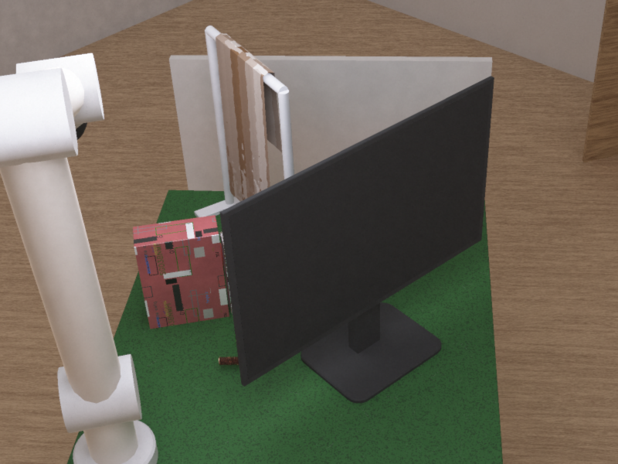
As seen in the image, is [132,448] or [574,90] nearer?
[132,448]

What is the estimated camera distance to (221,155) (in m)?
2.070

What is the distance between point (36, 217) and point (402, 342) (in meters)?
0.818

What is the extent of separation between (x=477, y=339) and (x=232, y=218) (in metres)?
0.628

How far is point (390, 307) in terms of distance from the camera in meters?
1.860

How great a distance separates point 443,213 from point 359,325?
245 mm

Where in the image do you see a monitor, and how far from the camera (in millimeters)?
(358, 247), 1603 millimeters

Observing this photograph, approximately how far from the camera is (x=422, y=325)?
1.830 metres

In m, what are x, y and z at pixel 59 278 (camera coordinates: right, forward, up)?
(-0.319, 1.252, -0.059)

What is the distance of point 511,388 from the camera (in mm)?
2743

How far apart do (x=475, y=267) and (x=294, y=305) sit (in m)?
0.532

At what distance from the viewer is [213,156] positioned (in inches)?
94.21

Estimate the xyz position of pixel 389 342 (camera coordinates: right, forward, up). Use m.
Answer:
(0.147, 1.784, -0.202)

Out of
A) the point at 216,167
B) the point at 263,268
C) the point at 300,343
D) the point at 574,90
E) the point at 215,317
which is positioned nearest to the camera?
the point at 263,268

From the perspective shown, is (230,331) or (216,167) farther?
(216,167)

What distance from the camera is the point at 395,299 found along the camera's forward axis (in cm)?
189.2

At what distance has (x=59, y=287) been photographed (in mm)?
1265

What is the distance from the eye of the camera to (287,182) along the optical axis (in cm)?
142.1
